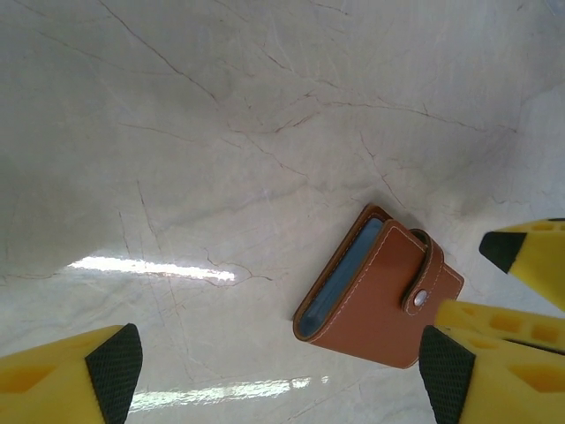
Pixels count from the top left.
Identify whether the blue-grey pages is left or right of the gripper in the image. right
How far ahead along the tool axis is the blue-grey pages from the TCP in millimetres? Leave out the unit. 66
